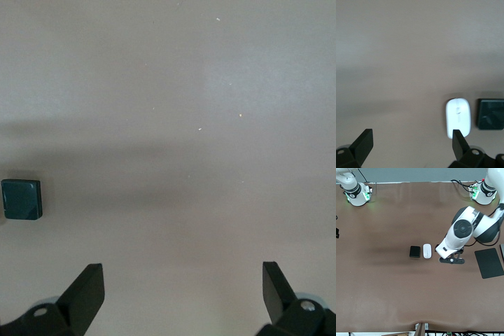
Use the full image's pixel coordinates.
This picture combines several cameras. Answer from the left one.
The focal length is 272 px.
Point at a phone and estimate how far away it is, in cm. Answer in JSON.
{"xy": [22, 199], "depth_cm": 55.5}
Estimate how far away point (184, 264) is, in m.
0.598
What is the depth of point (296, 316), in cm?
9.8
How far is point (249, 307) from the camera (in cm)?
61.9
